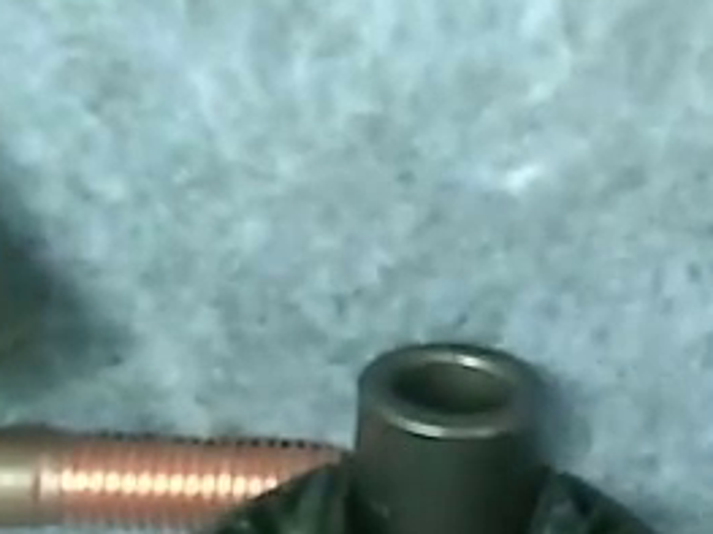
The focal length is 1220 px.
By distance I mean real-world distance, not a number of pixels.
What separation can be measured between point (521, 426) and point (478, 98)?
34mm

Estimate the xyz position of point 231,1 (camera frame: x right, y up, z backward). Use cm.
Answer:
(-1.2, 2.7, -12.4)

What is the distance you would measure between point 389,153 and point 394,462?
0.033 meters

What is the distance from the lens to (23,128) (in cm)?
13.1

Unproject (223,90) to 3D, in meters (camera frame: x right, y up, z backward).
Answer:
(-0.014, 0.018, -0.128)

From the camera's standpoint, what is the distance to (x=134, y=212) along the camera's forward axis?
0.134 meters

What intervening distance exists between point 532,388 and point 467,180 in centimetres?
2.3

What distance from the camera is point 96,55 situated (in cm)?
12.7

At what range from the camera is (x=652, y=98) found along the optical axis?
0.123 meters

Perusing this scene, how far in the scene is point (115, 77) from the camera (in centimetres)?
12.8

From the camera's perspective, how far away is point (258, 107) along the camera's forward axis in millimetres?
128

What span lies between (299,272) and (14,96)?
3.5cm

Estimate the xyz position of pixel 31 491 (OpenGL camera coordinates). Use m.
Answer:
(-0.037, -0.026, -0.142)

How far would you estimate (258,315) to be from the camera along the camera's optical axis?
13.8 cm

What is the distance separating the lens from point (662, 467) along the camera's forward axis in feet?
0.460

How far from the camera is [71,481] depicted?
0.142 m

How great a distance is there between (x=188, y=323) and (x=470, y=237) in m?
0.033
